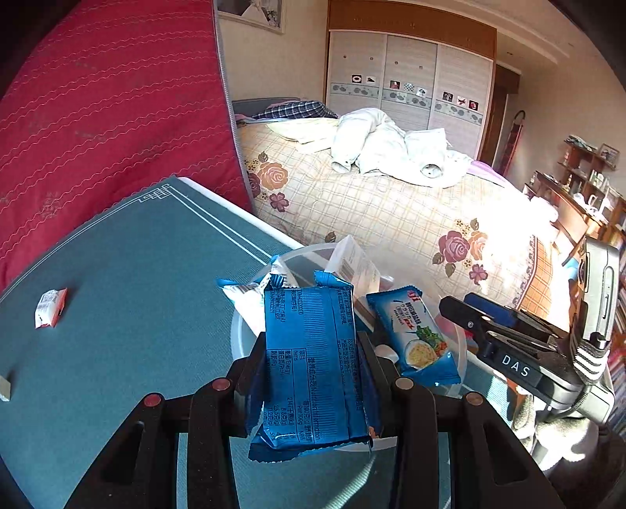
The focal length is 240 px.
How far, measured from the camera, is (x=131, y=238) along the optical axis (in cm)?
32.8

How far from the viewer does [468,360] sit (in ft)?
0.734

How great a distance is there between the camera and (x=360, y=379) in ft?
0.322

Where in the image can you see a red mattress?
[98,117]

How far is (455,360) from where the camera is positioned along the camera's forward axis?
19.4 centimetres

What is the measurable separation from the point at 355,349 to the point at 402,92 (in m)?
3.672

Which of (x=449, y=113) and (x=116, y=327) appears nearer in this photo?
(x=116, y=327)

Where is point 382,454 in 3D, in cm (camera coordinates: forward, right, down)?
(15.7, 5.7, 15.0)

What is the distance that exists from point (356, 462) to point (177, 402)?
0.520ft

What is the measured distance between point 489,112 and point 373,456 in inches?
152.09

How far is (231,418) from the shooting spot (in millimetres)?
67

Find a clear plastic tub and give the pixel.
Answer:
(463, 345)

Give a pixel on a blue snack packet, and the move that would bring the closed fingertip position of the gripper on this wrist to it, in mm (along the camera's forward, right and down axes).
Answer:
(313, 364), offset (-30, 0, 4)

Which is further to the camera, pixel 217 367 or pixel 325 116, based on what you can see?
pixel 325 116

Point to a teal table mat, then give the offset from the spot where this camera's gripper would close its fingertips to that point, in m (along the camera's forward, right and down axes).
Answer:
[117, 313], offset (0.096, -0.249, 0.012)

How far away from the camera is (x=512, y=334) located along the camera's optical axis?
0.122 metres

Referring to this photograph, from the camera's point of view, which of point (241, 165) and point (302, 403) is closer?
point (302, 403)

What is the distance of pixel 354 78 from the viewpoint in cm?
254.1

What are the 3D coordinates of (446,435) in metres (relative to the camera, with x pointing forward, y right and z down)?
(0.159, 0.119, 0.143)

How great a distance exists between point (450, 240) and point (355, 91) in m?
3.098

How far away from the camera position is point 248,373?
86 millimetres
